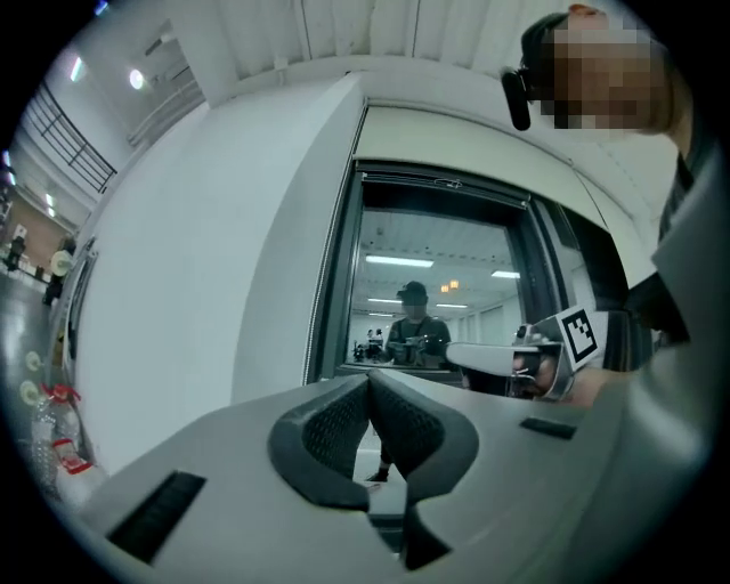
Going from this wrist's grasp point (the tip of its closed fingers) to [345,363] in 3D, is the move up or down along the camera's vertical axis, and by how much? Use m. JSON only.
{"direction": "down", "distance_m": 0.164}

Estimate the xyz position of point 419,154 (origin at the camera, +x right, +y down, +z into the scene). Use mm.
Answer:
(212, -542, 565)

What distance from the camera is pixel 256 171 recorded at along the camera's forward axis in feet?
0.87

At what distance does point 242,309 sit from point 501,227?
1058 millimetres

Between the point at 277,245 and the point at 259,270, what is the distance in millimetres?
56

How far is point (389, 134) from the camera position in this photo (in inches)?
24.30

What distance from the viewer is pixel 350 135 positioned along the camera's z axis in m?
0.57

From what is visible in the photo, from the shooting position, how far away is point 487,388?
17.1cm

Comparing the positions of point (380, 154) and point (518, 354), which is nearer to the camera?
point (518, 354)

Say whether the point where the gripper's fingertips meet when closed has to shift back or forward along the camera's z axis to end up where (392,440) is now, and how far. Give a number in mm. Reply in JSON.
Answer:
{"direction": "back", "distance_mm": 31}

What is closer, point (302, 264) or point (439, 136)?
point (302, 264)

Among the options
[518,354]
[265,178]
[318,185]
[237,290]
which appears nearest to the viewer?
[518,354]

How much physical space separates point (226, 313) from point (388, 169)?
71.0 cm

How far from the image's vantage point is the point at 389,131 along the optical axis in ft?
2.05

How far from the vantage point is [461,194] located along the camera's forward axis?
23.56 inches

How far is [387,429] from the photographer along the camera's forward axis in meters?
0.09

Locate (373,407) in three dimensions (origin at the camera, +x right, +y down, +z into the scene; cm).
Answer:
(0.5, 7.7, 9.9)

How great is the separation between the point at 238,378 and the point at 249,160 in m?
0.43

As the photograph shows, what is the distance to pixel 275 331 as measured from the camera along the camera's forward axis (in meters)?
0.26

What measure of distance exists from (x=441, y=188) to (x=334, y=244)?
0.49 m

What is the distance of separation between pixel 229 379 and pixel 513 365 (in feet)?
1.05

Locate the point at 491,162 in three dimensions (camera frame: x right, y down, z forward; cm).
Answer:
(56.5, -57.8, 56.6)

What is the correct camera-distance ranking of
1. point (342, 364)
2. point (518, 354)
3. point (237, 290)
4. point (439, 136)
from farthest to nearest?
1. point (439, 136)
2. point (342, 364)
3. point (237, 290)
4. point (518, 354)

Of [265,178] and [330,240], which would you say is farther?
[330,240]

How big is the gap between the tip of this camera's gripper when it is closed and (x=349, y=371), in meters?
0.38

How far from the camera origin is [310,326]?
41.1cm

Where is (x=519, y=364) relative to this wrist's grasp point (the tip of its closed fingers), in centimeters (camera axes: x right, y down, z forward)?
(15.6, 2.7, 2.9)
